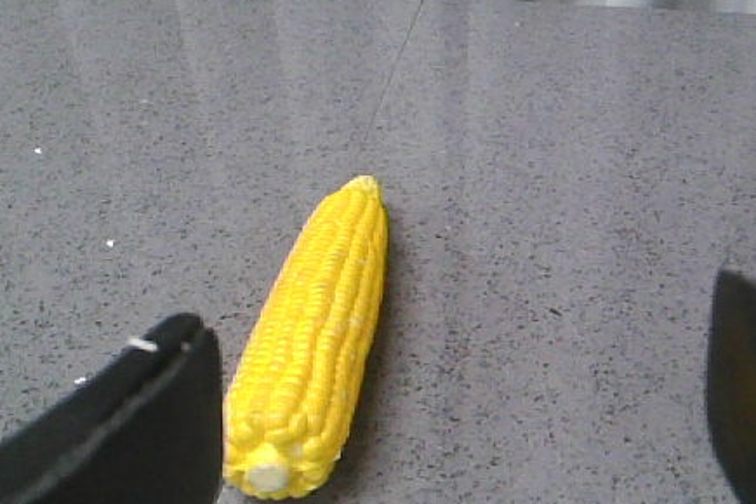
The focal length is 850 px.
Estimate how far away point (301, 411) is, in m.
0.301
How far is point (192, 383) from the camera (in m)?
0.103
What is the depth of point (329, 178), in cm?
49.8
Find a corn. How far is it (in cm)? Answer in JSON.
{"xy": [291, 402], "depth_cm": 30.0}
